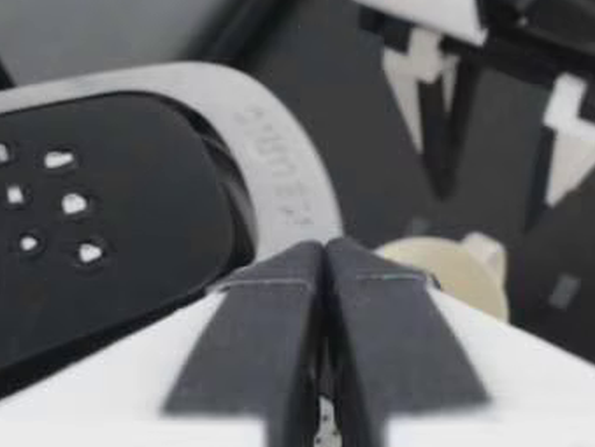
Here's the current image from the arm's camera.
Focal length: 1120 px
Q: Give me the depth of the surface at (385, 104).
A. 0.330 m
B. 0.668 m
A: B
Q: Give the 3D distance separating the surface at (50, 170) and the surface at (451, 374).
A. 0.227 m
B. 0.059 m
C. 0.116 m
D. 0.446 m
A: A
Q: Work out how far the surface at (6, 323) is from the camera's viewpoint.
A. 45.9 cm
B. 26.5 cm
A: B
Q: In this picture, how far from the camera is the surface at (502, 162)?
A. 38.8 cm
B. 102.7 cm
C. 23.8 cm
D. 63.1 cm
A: D
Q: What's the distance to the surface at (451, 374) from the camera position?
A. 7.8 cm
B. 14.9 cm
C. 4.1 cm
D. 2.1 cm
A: A
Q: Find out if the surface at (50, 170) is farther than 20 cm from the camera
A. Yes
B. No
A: A
